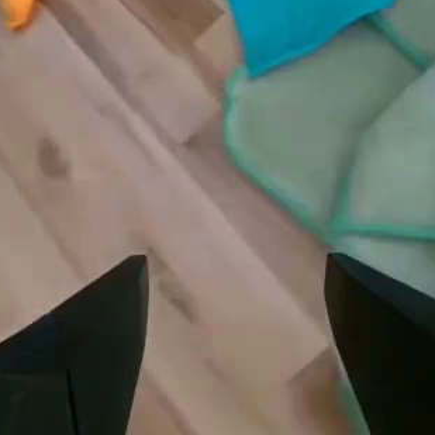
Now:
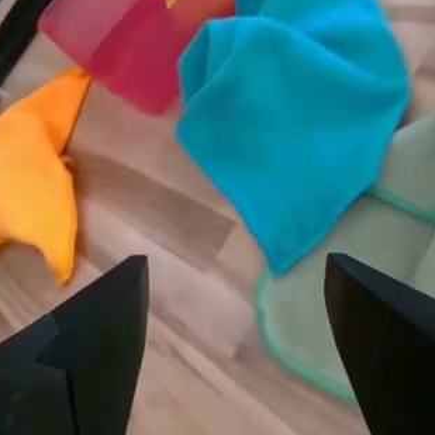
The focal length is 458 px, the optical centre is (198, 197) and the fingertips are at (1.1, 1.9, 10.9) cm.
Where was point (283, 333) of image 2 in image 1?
[242, 134]
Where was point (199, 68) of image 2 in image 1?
out of view
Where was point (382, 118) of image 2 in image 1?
out of view
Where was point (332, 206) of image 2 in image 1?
[330, 22]
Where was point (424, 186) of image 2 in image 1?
[429, 27]
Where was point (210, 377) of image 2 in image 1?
[155, 154]
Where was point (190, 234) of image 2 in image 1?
[171, 11]
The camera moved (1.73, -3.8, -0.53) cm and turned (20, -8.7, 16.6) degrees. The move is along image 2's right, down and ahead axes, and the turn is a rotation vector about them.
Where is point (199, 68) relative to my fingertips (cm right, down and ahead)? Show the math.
In image 1: out of view, so can't triangulate
Estimated depth ≈ 32.8 cm
Right of the camera = (x - centre x) × depth / focal length = (199 - 198) × 32.8 / 458 = 0.1 cm
Down from the camera = (y - centre y) × depth / focal length = (68 - 197) × 32.8 / 458 = -9.2 cm
From the fingertips = (right, down, depth) - fingertips = (0.1, -9.2, 32.8) - (1.1, 1.9, 10.9) = (-1.0, -11.1, 21.9) cm
Between the fingers? no
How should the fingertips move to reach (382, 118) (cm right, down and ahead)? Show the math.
In image 1: out of view, so can't triangulate
Estimated depth ≈ 28.3 cm
Right of the camera = (x - centre x) × depth / focal length = (382 - 198) × 28.3 / 458 = 11.4 cm
Down from the camera = (y - centre y) × depth / focal length = (118 - 197) × 28.3 / 458 = -4.9 cm
From the fingertips = (right, down, depth) - fingertips = (11.4, -4.9, 28.3) - (1.1, 1.9, 10.9) = (10.3, -6.8, 17.4) cm
Between the fingers? no
